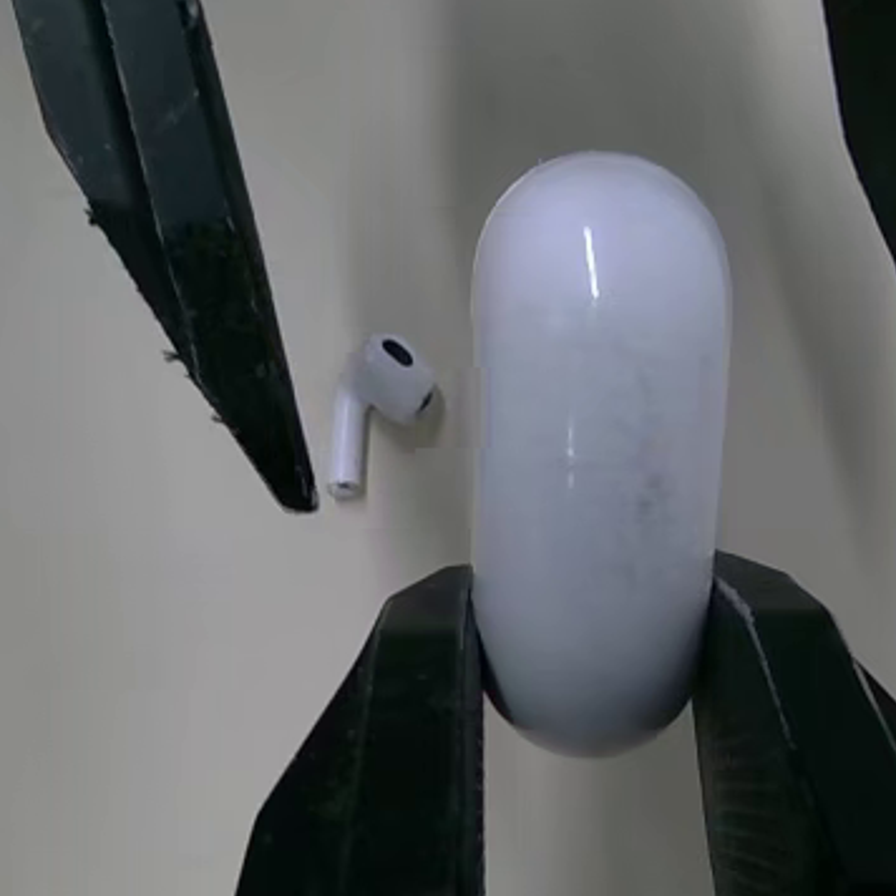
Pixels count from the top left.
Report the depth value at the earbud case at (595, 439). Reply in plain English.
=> The range from the camera to the earbud case at (595, 439) is 0.08 m.
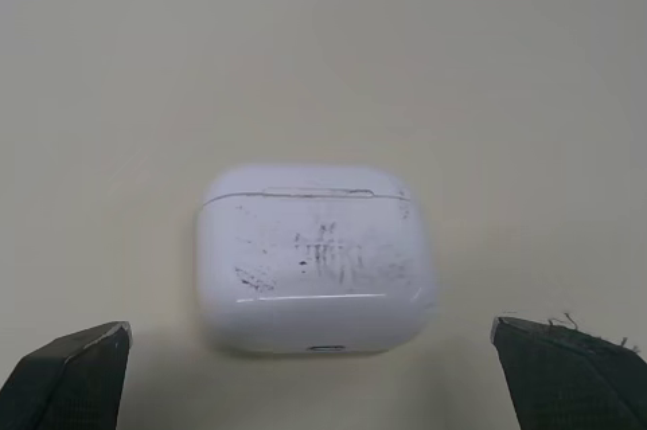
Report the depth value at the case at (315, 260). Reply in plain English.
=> The range from the camera to the case at (315, 260) is 0.10 m.
